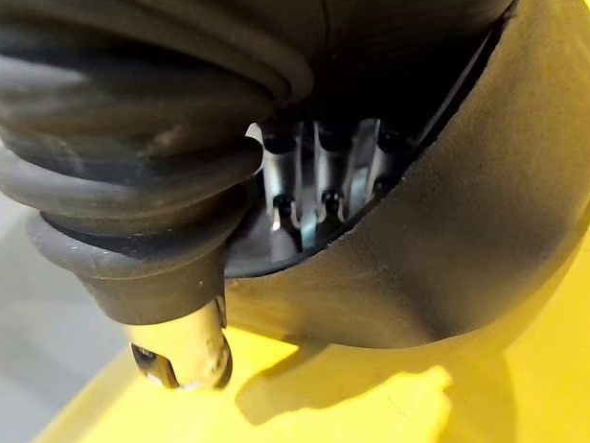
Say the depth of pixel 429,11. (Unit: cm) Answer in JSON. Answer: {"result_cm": 5.0}
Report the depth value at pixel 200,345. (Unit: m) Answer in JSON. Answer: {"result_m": 0.066}
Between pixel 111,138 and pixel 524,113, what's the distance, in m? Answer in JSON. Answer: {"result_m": 0.079}
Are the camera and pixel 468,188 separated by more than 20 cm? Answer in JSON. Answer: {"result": false}
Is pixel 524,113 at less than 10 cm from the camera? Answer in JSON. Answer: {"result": true}
